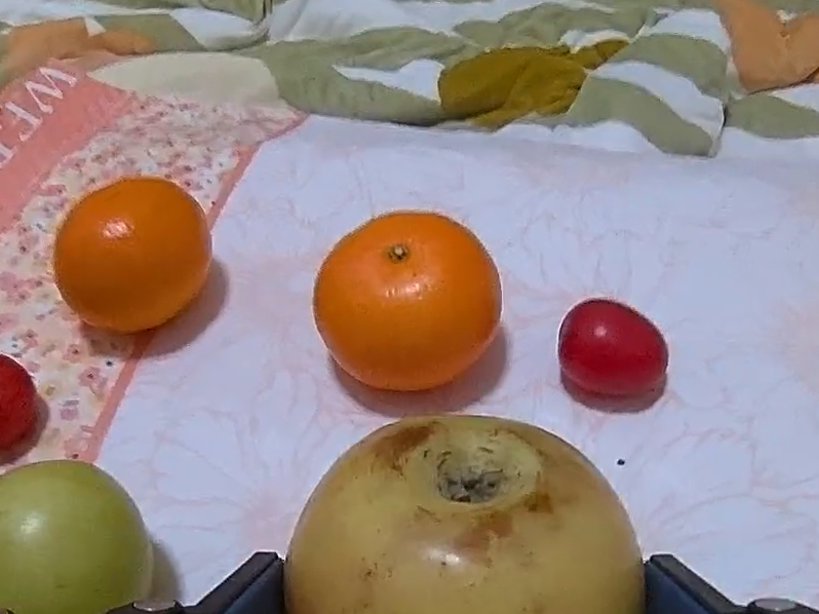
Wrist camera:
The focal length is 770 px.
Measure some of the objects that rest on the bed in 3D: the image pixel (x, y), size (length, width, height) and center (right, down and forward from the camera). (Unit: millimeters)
1. red cherry tomato: [607, 347]; [32, 24, 24]; [62, 15, 232] mm

